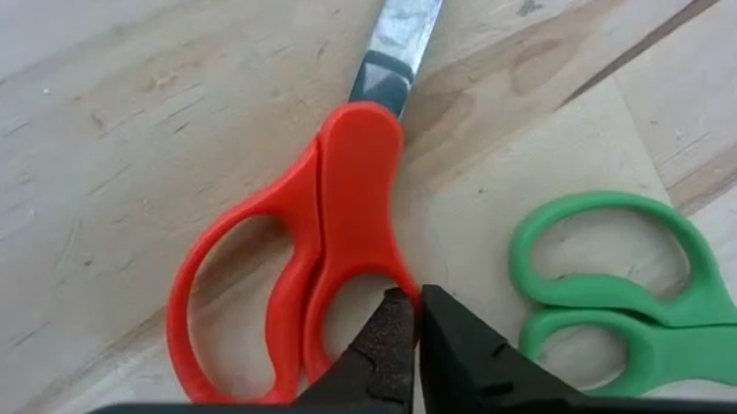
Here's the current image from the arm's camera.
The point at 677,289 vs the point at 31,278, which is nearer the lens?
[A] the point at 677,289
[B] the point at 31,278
B
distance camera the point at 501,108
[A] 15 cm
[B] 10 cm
B
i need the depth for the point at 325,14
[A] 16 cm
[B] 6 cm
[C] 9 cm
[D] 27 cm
C
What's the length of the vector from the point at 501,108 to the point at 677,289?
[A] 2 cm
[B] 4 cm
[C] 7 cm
C
